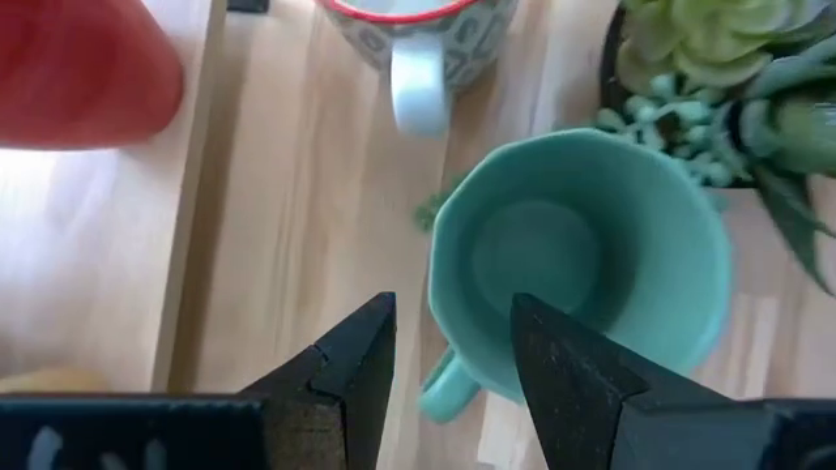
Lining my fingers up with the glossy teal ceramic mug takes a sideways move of 2.8 inches right.
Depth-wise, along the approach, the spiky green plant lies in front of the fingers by 2.1 inches.
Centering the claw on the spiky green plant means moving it 3.7 inches right and 2.4 inches up.
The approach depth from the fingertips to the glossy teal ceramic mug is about 4.0 inches.
